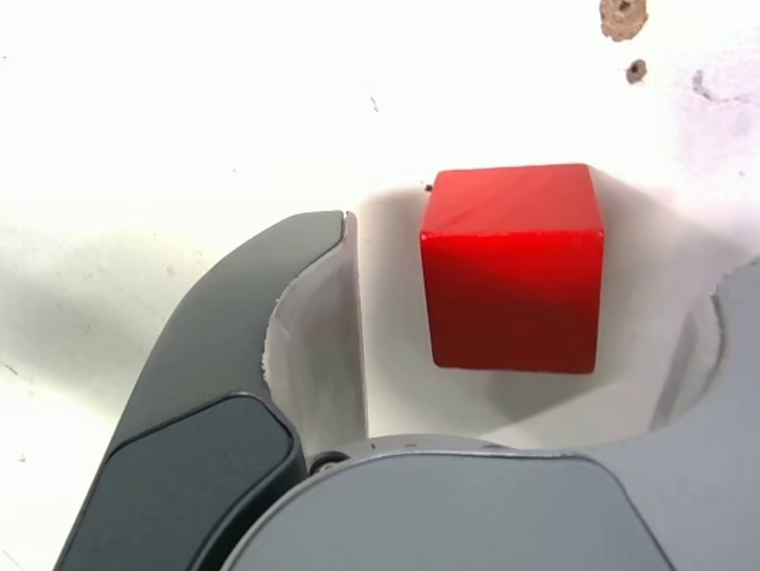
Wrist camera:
<question>Verify: width of the red cube > 100 mm? Answer yes or no.</question>
<answer>no</answer>
<question>For this image, determine the depth of the red cube.</question>
<answer>around 121 mm</answer>
